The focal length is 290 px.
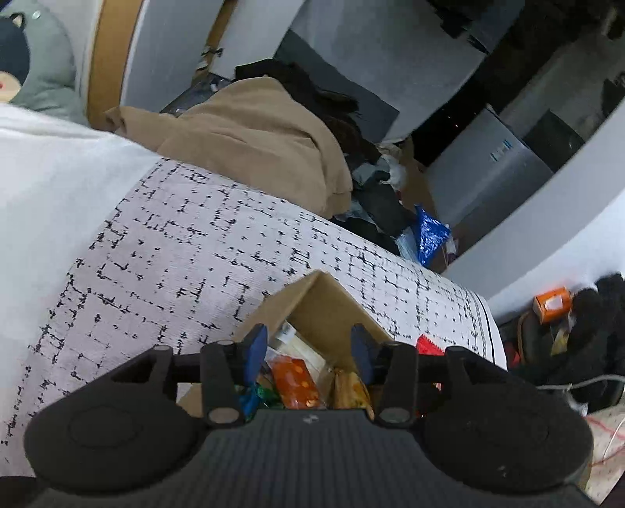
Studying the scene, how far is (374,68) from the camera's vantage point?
1442 mm

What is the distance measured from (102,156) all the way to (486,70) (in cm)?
205.5

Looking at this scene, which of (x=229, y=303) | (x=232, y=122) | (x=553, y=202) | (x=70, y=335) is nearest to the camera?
(x=70, y=335)

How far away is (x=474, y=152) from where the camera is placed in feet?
4.018

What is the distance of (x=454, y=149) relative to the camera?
1.382 metres

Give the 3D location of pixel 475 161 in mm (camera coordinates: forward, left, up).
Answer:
(1197, -816, 483)

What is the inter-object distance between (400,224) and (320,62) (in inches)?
41.87

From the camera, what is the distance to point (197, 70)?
50.30 inches

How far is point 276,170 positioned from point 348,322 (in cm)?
35.9

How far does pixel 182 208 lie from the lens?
0.327m

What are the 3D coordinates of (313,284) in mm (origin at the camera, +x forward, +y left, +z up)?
(250, -3, -21)

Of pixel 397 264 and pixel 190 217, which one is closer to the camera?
pixel 190 217

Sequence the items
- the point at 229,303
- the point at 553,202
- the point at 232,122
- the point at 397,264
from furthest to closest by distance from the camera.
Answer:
the point at 553,202 > the point at 232,122 > the point at 397,264 > the point at 229,303

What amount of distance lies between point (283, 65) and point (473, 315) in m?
1.471

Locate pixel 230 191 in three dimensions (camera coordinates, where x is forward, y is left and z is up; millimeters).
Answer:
(384, 110, 95)

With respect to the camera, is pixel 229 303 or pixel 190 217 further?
pixel 190 217

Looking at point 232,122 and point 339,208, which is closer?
point 232,122

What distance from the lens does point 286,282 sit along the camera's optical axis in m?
0.339

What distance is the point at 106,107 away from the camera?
627 millimetres

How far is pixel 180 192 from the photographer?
1.108 feet

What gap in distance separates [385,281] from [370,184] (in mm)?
1008

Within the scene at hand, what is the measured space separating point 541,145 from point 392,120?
966 millimetres

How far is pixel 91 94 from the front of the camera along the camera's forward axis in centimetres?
57.6
